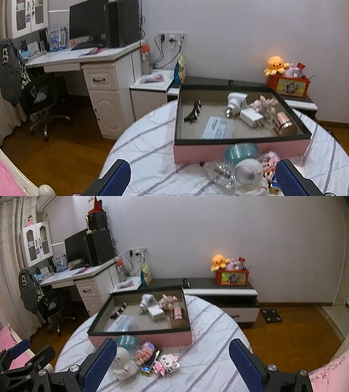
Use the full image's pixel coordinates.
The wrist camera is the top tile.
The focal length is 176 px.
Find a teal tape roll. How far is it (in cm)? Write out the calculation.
Position in the image: (240, 151)
Edge pixels: (223, 159), (257, 146)
Size in pixels = sqrt((257 - 223)^2 + (159 - 146)^2) = 36 px
Real size: about 6.3 cm
Depth = focal length * real size / size in pixels = 176 * 6.3 / 36 = 30.8 cm
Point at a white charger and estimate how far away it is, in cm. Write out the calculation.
Position in the image: (251, 118)
Edge pixels: (241, 109), (260, 124)
Size in pixels = sqrt((260 - 241)^2 + (124 - 109)^2) = 24 px
Real size: about 6.1 cm
Depth = focal length * real size / size in pixels = 176 * 6.1 / 24 = 44.7 cm
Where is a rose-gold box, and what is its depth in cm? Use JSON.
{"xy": [284, 123], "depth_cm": 37.1}
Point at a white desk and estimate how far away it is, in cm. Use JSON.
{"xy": [91, 59], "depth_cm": 99.2}
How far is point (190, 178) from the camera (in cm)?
28.8
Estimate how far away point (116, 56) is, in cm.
102.0
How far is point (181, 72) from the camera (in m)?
1.378
